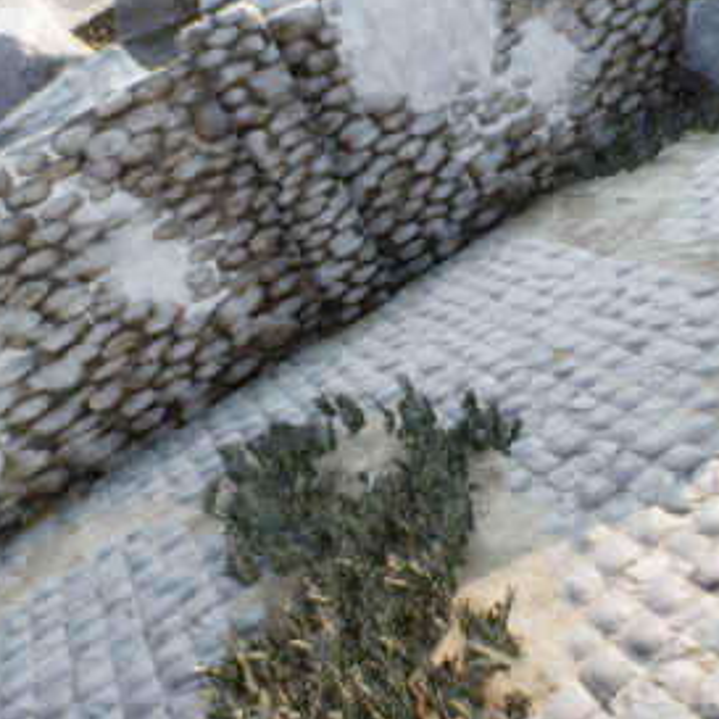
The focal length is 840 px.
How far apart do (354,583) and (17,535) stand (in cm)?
415

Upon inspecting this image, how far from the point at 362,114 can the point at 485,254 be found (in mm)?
1934

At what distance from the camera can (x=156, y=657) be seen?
18.5 feet

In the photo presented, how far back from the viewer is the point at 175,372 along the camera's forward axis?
8.41 meters

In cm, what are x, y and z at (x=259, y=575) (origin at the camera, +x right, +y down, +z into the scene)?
(-62, 138, 579)

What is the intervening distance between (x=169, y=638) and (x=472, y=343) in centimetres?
325

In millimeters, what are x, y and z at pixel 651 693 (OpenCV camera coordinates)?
(1296, 1443, 3721)

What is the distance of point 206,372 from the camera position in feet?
28.0

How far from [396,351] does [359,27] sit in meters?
3.25

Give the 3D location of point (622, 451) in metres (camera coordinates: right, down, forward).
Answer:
(1.64, 0.55, 5.12)

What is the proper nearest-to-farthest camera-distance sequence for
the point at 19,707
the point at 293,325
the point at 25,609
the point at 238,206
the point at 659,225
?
1. the point at 19,707
2. the point at 25,609
3. the point at 659,225
4. the point at 238,206
5. the point at 293,325

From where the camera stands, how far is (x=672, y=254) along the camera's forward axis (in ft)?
22.7

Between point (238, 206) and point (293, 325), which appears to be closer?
point (238, 206)

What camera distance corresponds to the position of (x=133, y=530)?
23.7 feet

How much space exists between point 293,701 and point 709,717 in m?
2.02

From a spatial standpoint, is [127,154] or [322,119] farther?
[322,119]

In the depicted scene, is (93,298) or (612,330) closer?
(612,330)

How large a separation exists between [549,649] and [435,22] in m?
6.47

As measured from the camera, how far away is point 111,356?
8.15 m

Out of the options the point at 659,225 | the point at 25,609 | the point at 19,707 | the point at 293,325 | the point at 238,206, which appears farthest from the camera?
the point at 293,325

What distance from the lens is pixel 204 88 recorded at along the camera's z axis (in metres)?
7.77

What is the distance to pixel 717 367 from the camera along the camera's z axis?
17.6 ft

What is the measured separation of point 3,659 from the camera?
6.48m
